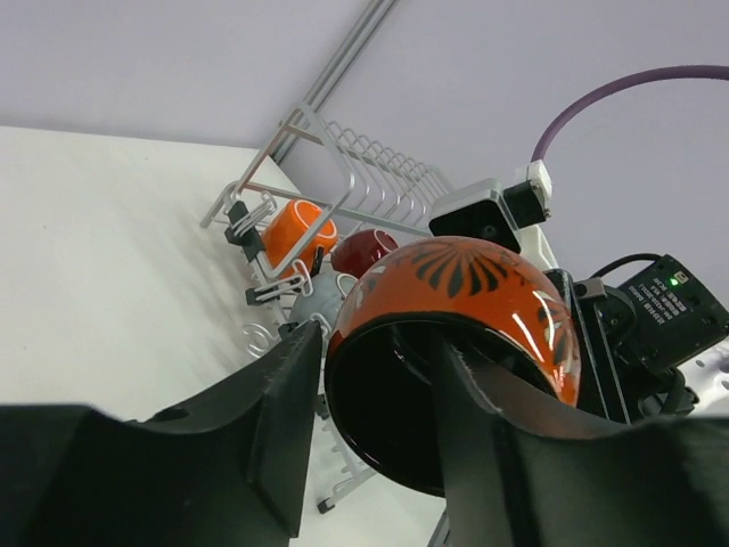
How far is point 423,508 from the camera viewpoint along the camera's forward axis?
1.833ft

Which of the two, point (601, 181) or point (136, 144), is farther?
point (601, 181)

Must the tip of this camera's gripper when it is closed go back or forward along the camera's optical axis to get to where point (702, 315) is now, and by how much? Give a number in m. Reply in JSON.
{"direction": "forward", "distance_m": 0.096}

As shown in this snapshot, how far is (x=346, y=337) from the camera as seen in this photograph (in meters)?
0.128

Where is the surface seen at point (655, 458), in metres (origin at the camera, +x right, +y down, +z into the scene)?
(0.023, 0.015, 0.036)

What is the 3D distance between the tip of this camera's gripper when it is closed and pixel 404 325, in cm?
1.5

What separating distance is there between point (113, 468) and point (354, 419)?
0.372 feet

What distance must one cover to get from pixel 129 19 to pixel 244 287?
36.8 centimetres

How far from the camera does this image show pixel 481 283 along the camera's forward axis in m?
0.126

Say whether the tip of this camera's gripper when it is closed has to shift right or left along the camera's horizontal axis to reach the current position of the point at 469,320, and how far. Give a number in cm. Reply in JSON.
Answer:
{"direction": "right", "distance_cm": 2.6}

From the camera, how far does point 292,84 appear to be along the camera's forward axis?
2.864 ft

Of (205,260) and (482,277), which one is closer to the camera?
(482,277)

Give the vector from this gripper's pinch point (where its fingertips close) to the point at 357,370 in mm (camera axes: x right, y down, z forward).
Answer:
(-5, 13, 1)

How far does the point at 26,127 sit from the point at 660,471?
73.9cm

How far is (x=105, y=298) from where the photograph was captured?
1.534 feet

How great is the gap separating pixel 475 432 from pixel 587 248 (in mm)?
758

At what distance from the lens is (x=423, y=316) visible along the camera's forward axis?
0.398 feet

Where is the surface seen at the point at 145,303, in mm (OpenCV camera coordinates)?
(-251, 33, 494)

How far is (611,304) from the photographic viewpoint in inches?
10.60

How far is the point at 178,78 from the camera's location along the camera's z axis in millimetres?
673

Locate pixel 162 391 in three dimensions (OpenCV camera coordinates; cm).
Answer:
(-20.6, 11.6, 43.8)

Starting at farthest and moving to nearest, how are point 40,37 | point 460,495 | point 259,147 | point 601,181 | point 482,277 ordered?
1. point 259,147
2. point 601,181
3. point 40,37
4. point 482,277
5. point 460,495

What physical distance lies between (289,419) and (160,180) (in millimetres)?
650

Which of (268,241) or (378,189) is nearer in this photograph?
(378,189)

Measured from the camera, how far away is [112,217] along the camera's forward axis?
1.802ft

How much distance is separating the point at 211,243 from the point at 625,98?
0.673 metres

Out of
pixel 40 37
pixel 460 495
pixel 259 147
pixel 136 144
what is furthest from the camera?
pixel 259 147
